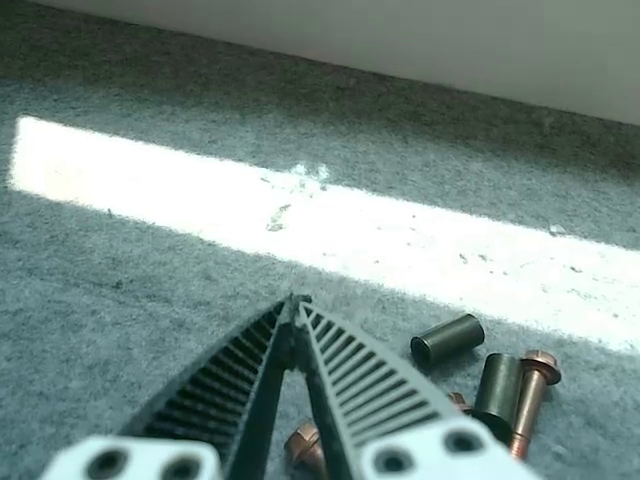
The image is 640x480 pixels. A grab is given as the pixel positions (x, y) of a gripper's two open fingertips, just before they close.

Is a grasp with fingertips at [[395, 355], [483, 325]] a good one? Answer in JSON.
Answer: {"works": true}

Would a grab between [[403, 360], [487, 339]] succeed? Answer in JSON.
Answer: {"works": true}

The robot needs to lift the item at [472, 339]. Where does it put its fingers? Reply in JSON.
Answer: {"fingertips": [[402, 375], [483, 318]]}

